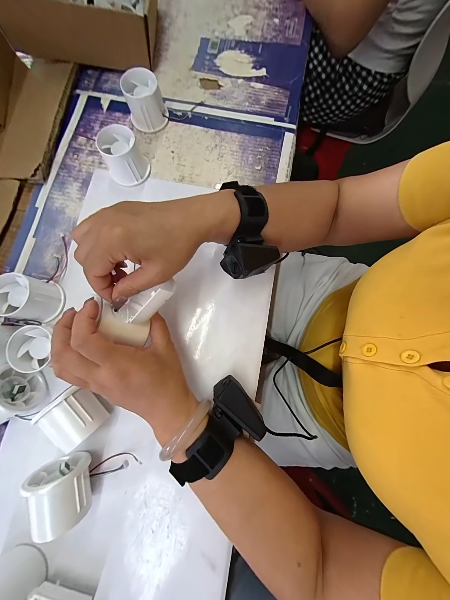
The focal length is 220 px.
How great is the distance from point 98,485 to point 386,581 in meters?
0.282

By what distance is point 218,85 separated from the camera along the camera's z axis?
14.35 inches

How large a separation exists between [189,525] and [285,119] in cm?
57.3

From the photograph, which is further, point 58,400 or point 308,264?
point 308,264

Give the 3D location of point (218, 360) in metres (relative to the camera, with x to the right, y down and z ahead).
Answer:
(-0.008, 0.079, 0.281)

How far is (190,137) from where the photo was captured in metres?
0.343

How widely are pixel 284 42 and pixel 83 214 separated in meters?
0.459

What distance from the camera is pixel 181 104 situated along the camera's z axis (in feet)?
1.160

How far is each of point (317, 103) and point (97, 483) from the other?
892mm

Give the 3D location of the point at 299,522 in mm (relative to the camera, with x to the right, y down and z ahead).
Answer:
(70, 209, 204)

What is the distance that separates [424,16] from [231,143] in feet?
1.629

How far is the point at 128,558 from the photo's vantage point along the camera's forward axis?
24.3 cm

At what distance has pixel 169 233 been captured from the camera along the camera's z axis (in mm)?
178

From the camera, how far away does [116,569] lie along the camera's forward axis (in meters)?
0.241

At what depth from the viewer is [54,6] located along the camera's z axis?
28.6cm

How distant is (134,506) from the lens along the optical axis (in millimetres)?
252

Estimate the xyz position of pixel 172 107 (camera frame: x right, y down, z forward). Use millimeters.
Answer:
(-85, -311, 351)

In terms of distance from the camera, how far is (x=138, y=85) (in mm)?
313

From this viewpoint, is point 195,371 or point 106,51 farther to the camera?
point 106,51

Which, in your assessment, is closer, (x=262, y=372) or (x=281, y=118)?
(x=281, y=118)

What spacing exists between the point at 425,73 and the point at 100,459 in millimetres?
1008

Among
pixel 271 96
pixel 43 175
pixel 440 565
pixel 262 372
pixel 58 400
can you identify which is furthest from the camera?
pixel 262 372

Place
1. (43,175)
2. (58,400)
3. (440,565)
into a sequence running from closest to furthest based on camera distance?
1. (440,565)
2. (58,400)
3. (43,175)
